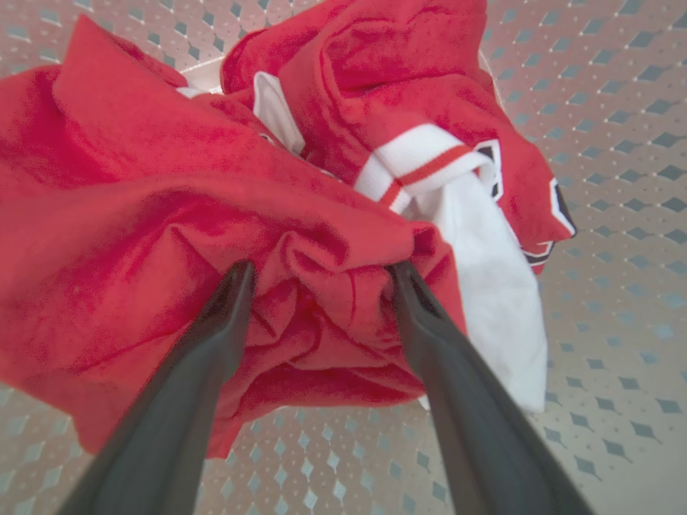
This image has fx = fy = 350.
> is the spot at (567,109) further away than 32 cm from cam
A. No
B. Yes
A.
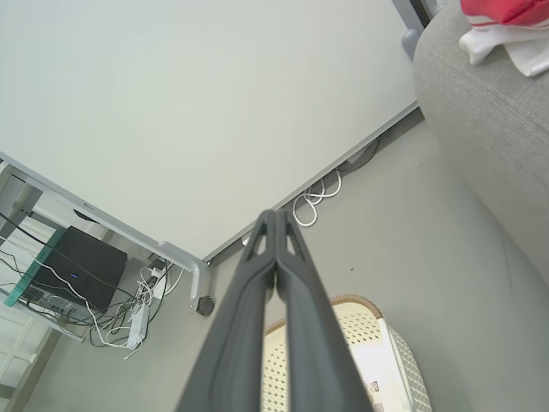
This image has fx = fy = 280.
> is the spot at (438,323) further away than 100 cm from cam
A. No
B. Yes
A.
